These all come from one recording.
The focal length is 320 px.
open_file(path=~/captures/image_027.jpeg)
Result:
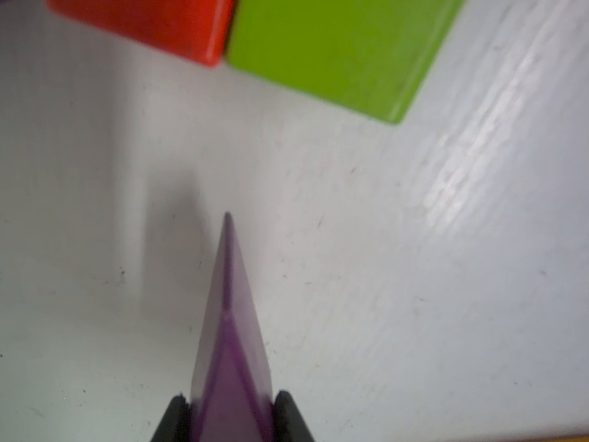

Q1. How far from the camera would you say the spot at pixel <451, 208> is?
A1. About 92 mm

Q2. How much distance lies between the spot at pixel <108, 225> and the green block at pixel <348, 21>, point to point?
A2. About 88 mm

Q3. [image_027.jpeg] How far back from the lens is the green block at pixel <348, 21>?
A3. About 47 mm

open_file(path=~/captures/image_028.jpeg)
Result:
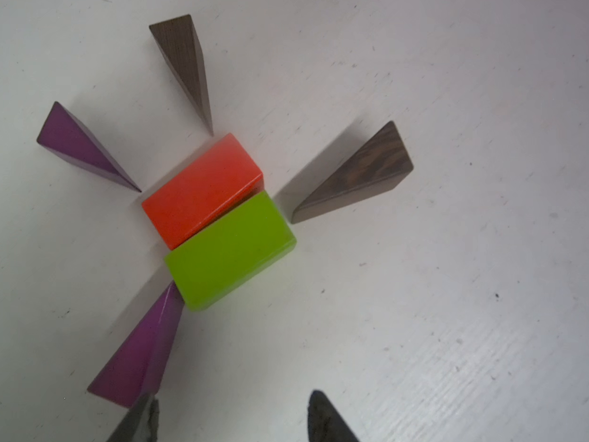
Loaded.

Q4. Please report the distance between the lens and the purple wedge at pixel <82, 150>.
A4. About 160 mm

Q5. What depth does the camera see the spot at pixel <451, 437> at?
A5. About 167 mm

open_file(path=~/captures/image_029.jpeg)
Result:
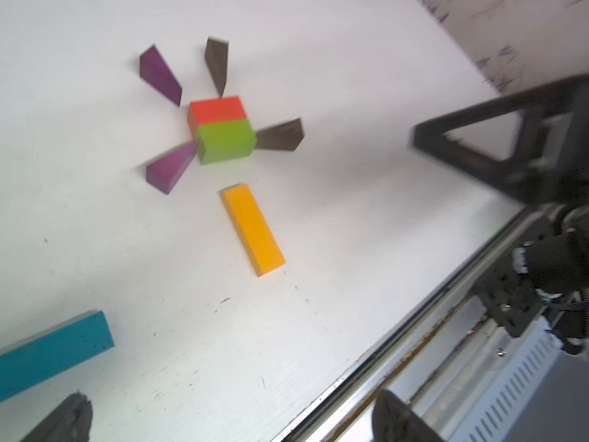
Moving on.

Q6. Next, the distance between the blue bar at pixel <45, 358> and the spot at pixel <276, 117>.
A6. About 343 mm

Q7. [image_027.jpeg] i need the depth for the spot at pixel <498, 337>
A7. About 113 mm

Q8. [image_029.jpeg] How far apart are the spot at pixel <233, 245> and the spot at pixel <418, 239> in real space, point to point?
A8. About 242 mm

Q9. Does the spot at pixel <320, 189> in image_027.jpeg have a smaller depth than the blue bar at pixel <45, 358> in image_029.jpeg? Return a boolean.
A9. True

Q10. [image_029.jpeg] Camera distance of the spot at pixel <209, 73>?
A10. About 396 mm

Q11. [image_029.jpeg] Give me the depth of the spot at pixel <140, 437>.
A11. About 230 mm

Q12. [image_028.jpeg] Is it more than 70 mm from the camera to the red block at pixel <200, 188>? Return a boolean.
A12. True

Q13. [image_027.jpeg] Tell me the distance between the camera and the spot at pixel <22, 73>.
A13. About 74 mm

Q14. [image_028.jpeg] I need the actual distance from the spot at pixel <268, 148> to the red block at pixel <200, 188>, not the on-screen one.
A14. About 54 mm

